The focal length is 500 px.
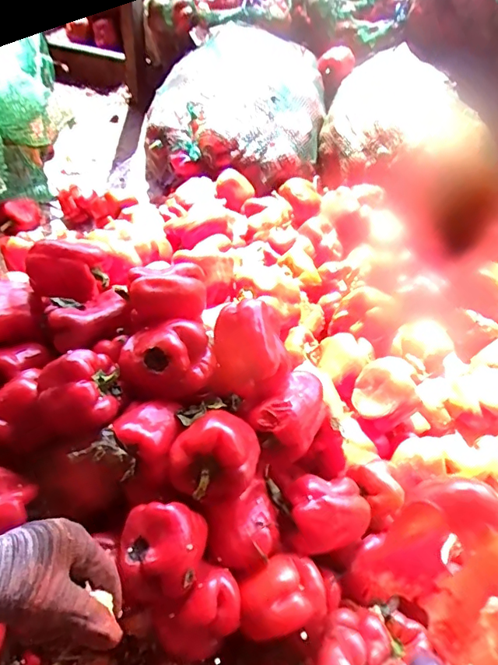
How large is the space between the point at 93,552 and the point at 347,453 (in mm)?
417

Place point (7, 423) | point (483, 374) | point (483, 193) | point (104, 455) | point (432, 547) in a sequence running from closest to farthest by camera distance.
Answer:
point (432, 547), point (104, 455), point (7, 423), point (483, 374), point (483, 193)

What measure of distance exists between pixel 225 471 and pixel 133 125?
1.22m

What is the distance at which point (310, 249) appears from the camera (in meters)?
0.90

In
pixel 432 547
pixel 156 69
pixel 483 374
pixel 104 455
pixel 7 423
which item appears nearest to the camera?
pixel 432 547

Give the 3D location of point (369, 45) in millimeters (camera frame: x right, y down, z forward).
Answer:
(334, -792, 1387)

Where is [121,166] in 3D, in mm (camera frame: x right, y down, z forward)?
(-321, -419, 1266)

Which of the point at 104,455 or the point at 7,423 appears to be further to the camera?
the point at 7,423

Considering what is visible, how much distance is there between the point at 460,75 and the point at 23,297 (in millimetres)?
1230

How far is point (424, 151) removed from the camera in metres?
1.17

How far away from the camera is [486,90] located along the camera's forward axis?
128.5cm

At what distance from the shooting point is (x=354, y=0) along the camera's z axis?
1343 millimetres

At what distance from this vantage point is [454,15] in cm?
126.2

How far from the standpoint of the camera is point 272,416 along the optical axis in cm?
59.2

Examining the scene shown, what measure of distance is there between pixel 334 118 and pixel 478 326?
0.64 metres

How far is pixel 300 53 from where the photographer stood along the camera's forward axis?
1343 mm

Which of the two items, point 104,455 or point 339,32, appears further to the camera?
point 339,32

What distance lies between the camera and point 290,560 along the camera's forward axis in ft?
1.82

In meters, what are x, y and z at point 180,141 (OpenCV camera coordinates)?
(-0.154, -0.427, 1.121)

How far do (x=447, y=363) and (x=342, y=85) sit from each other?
0.80 m

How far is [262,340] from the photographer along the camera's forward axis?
58.6 cm

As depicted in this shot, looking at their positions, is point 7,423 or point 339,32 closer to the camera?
point 7,423

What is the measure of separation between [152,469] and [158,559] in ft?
0.32
